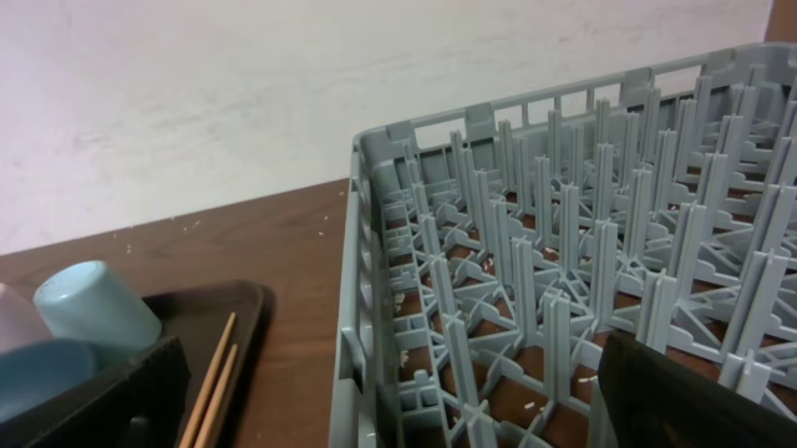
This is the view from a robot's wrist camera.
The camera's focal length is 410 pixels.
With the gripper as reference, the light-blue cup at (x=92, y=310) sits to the left.
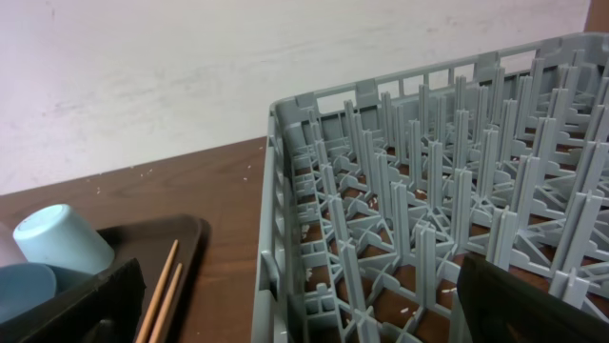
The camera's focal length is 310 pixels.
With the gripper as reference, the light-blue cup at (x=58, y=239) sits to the left.
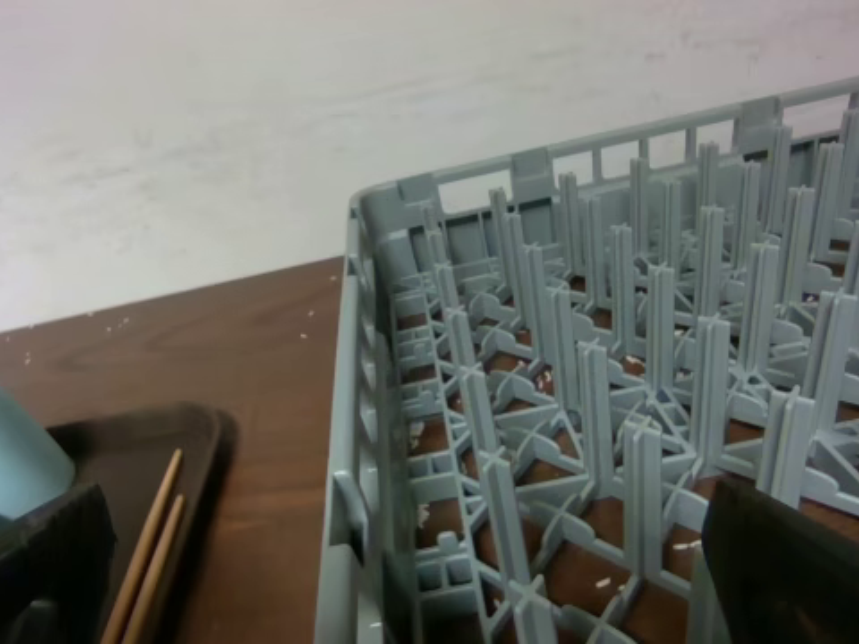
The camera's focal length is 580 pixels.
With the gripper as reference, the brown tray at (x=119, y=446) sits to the left.
